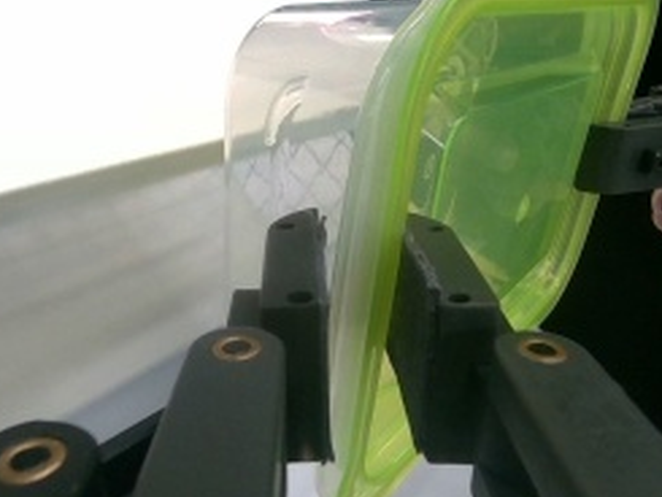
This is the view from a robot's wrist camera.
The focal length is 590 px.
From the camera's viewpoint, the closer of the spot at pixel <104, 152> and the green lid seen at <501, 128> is the green lid seen at <501, 128>.
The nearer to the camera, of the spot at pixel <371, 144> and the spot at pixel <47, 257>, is the spot at pixel <371, 144>.
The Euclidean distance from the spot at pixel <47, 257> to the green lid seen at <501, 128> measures 11 inches.
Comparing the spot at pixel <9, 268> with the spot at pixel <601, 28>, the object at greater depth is the spot at pixel <9, 268>.
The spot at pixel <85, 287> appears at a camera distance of 14 inches.
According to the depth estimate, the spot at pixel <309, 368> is 3 inches from the camera.
